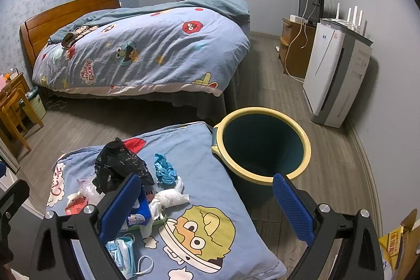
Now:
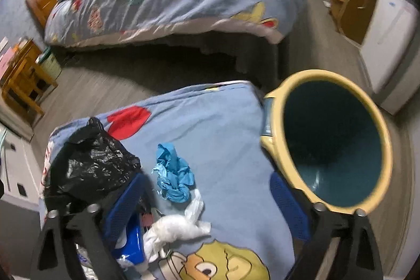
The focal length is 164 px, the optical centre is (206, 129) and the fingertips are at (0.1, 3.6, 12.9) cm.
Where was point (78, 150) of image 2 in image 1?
[111, 153]
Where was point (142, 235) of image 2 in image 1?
[148, 203]
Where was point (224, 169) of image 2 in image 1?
[193, 167]
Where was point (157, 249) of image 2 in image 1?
[159, 210]
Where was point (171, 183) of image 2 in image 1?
[164, 172]
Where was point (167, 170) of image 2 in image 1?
[161, 166]
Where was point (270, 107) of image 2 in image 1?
[215, 132]
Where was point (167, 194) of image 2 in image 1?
[162, 179]
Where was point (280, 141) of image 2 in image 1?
[222, 147]
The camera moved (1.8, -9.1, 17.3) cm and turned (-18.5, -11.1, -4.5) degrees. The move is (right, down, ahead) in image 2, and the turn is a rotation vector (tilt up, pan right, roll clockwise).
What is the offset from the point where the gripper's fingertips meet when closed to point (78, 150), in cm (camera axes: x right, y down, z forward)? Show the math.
Same point in image 1: (111, 153)
Lens distortion: too large to triangulate
Depth by eye ≈ 14.4 cm
Right of the camera ≈ -14.7 cm
Down from the camera ≈ 2.4 cm
Offset = (right, down, depth) − fingertips = (-14.7, 2.4, 14.4) − (0.1, 3.6, 12.9) = (-14.8, -1.2, 1.5) cm
Between the fingers? no
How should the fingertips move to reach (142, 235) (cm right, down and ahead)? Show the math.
Same point in image 1: (148, 203)
Lens distortion: too large to triangulate
Depth by eye ≈ 15.8 cm
Right of the camera ≈ -7.8 cm
Down from the camera ≈ 12.9 cm
Offset = (right, down, depth) − fingertips = (-7.8, 12.9, 15.8) − (0.1, 3.6, 12.9) = (-7.9, 9.3, 2.9) cm
Between the fingers? no
